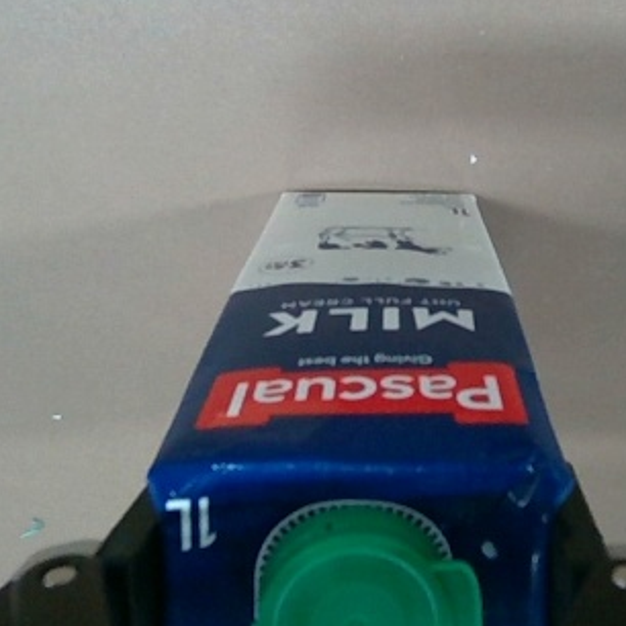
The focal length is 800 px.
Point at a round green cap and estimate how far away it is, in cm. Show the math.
Location: (371, 614)
Edges: (258, 605), (479, 605)
Size in the image = 479 - 258 = 221 px
True size: about 3.2 cm
Depth = focal length * true size / size in the image = 800 * 3.2 / 221 = 11.6 cm
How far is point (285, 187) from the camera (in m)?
0.310
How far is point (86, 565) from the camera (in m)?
0.114
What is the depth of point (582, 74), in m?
0.299
